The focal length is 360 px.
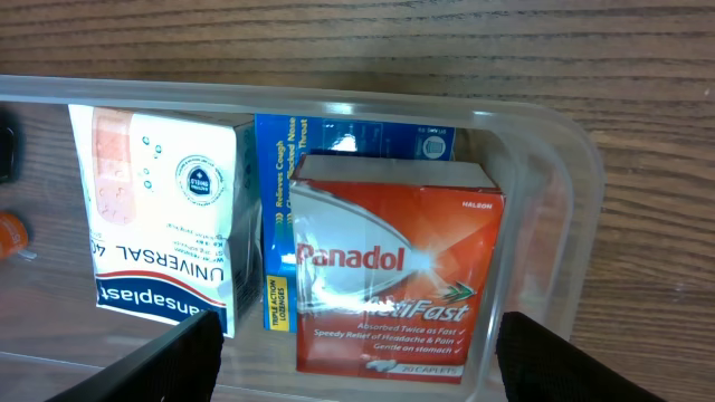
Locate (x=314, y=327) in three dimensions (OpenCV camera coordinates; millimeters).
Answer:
(-15, 50, 140)

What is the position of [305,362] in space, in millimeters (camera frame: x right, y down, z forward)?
(-20, 67, 147)

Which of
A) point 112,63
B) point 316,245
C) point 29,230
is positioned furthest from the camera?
point 29,230

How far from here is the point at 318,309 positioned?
13.6 centimetres

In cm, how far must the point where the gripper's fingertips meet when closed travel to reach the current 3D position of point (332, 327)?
4.8

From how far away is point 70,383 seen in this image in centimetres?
27.3

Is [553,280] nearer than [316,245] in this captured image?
No

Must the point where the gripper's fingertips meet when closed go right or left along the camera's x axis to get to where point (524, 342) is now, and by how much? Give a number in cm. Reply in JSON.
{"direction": "right", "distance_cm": 3.8}

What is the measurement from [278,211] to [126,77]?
11.6 cm

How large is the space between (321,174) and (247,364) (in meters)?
0.179

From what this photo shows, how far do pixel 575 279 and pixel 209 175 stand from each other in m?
0.191

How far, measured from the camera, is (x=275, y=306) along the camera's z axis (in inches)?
7.02

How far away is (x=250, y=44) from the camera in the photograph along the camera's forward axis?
0.176 meters

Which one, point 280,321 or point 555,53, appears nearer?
point 555,53

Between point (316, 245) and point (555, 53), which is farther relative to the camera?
point (555, 53)

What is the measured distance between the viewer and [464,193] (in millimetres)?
118

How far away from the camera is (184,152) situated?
0.150 meters

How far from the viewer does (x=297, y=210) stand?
12.3 centimetres

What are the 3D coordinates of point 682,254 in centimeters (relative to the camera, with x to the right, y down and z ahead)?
(16.4, 2.7, 18.0)

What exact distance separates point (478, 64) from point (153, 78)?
16.3 cm

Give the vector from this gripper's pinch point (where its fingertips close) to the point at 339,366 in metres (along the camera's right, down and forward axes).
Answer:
(-0.006, 0.034, 0.053)

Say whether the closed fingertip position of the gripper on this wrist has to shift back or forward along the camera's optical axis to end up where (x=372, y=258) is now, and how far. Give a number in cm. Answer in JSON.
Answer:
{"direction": "forward", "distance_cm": 3.3}

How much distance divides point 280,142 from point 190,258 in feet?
0.230

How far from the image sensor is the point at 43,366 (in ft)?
0.890

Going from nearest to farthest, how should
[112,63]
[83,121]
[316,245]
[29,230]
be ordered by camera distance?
[316,245] < [83,121] < [112,63] < [29,230]

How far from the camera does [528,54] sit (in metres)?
0.161

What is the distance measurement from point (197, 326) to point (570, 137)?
17.3 cm
